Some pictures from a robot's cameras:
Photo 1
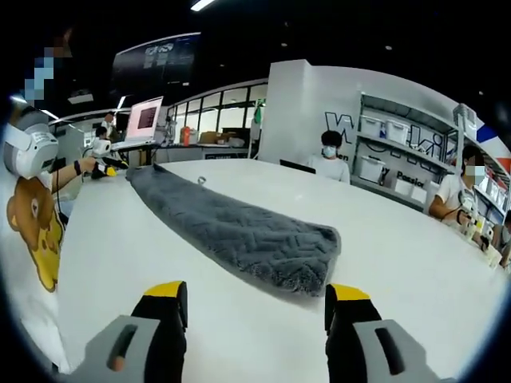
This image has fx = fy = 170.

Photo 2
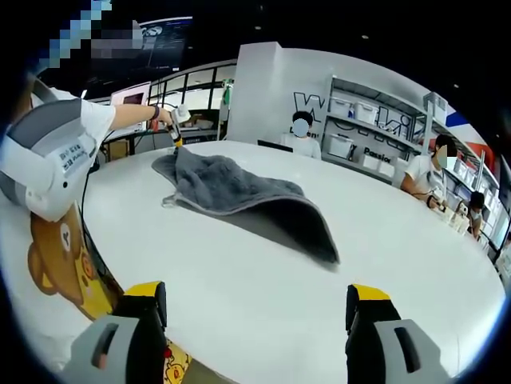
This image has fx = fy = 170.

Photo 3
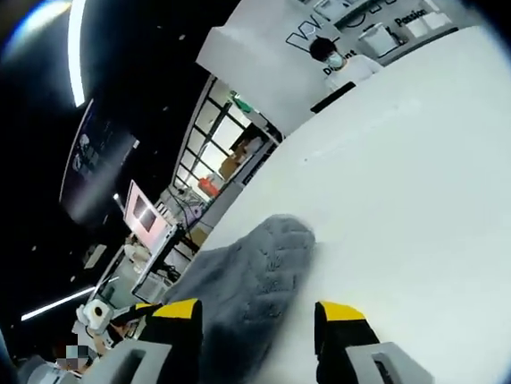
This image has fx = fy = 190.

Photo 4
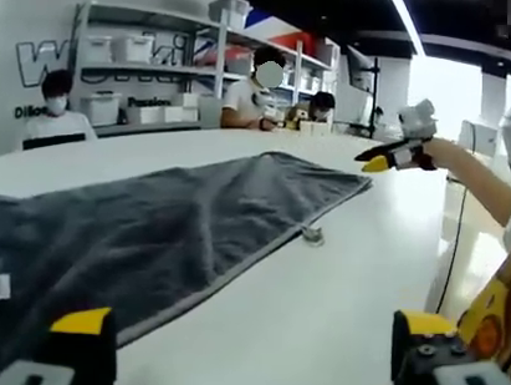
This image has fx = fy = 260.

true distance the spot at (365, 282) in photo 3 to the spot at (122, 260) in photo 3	22.2 feet
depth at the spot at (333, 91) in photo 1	6.6 feet
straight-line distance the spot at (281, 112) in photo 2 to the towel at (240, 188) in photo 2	8.6 feet
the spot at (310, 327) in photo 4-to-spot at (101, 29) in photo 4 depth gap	5.9 feet
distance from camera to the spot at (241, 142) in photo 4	3.3 feet
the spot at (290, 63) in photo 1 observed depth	7.4 feet
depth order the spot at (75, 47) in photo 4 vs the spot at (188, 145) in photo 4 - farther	the spot at (75, 47) in photo 4
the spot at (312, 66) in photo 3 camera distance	6.3 feet
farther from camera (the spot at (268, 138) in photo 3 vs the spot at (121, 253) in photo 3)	the spot at (121, 253) in photo 3
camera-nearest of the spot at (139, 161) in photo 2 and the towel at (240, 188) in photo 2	the towel at (240, 188) in photo 2
